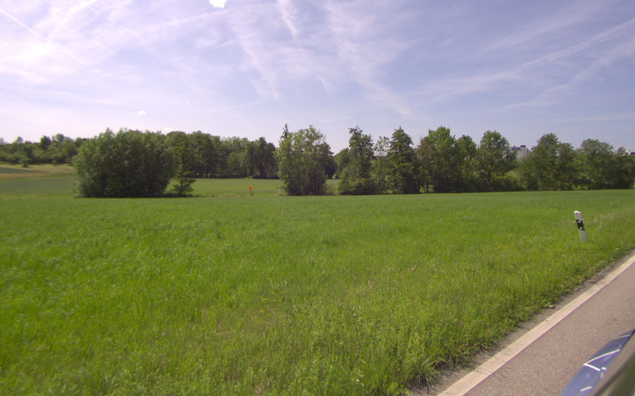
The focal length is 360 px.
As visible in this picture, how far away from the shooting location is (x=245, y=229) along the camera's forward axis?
11783 millimetres

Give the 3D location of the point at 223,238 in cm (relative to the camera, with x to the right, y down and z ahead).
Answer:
(-252, 104, 965)

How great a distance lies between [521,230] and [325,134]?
218 feet

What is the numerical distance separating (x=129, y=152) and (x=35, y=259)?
5666cm

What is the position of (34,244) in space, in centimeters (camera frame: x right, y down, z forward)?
(-659, 104, 823)

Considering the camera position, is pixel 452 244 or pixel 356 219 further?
pixel 356 219

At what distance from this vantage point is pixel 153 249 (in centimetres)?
739

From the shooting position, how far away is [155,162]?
56.6 meters

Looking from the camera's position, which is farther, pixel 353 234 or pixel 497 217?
pixel 497 217

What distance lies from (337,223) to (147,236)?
19.7ft

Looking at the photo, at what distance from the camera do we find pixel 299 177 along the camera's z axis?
67.5 metres

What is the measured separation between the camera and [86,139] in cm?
5306

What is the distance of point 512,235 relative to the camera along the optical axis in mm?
11261

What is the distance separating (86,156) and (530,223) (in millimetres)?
58196

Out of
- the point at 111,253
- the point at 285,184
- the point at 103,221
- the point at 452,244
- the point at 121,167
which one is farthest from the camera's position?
the point at 285,184

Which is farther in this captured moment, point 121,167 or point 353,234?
point 121,167

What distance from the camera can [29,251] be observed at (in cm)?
683

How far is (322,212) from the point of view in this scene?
60.9 ft

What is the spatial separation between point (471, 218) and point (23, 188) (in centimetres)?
8284

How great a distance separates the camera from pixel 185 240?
9.20m

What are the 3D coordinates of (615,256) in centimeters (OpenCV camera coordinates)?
(643, 120, 808)

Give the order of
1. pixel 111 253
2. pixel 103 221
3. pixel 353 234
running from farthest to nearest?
1. pixel 103 221
2. pixel 353 234
3. pixel 111 253

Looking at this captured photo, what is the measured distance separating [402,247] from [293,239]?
271 centimetres
